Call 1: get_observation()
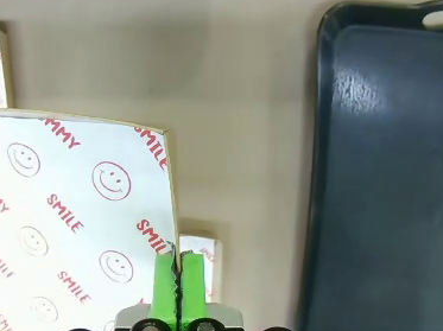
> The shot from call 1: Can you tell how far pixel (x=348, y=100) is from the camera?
around 14.8 inches
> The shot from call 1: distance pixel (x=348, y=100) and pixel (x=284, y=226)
around 5.4 inches
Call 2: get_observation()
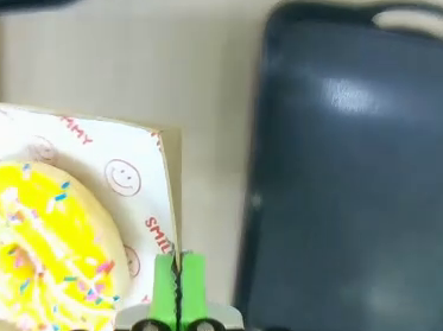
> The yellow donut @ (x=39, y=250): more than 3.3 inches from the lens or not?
yes
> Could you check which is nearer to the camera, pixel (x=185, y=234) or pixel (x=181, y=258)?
pixel (x=181, y=258)
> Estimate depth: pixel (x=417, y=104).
around 15.1 inches
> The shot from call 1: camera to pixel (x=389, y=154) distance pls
around 15.3 inches
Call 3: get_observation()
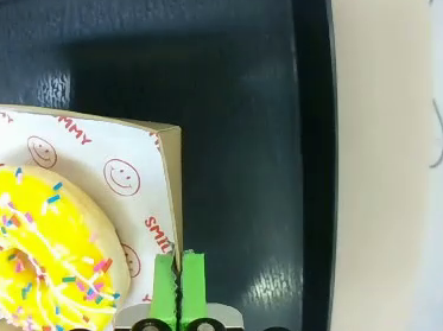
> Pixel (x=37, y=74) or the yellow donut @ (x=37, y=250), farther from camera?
pixel (x=37, y=74)
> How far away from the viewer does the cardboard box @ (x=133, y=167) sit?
around 6.1 inches
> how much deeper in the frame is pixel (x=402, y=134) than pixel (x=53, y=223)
around 5.1 inches
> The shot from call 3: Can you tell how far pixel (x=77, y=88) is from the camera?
around 10.6 inches
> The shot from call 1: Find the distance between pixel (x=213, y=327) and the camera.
around 4.3 inches
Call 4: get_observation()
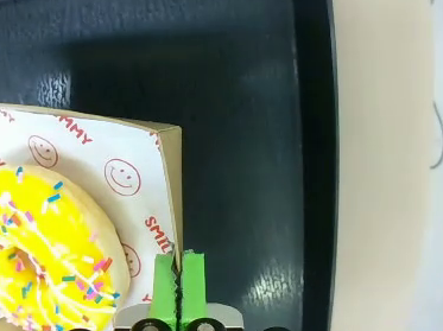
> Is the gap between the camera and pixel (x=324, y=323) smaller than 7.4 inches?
no
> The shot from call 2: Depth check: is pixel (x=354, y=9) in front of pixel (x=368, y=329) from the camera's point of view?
yes
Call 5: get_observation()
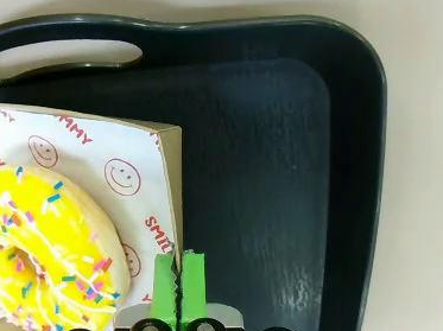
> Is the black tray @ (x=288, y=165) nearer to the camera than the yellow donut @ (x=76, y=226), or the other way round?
the yellow donut
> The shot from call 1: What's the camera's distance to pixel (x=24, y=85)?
around 15.4 inches
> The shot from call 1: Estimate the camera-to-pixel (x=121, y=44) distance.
around 14.7 inches
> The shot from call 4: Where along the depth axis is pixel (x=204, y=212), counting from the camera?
around 11.8 inches
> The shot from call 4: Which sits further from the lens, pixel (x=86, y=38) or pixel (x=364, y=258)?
pixel (x=364, y=258)
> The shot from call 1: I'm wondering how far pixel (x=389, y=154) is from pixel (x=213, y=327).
around 12.9 inches
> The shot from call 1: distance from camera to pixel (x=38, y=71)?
around 15.2 inches
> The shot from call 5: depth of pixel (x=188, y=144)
around 8.0 inches
